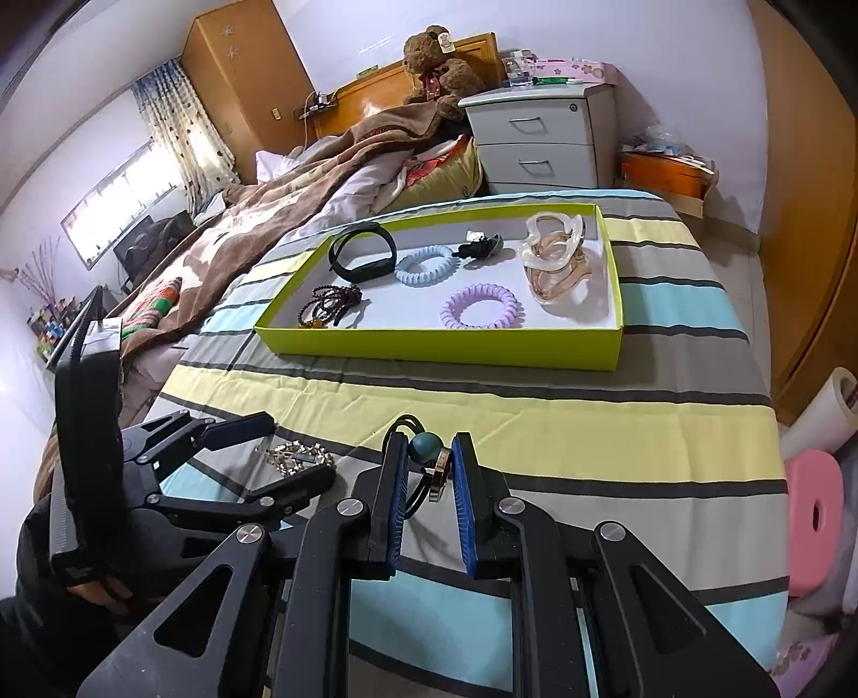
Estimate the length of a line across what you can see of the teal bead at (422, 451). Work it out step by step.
Actual size ≈ 1.2 cm
Edges: (416, 463), (432, 432)
Apparent size = √((432 - 416)² + (463 - 432)²) = 35 px
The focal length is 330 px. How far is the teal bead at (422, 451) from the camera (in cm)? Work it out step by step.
Distance = focal length × actual size / apparent size = 330 × 1.2 / 35 = 11.3 cm
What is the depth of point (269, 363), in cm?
27.5
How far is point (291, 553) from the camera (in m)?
0.065
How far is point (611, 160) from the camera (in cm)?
81.7
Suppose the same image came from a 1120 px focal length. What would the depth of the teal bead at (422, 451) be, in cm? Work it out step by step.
Distance = focal length × actual size / apparent size = 1120 × 1.2 / 35 = 38.4 cm
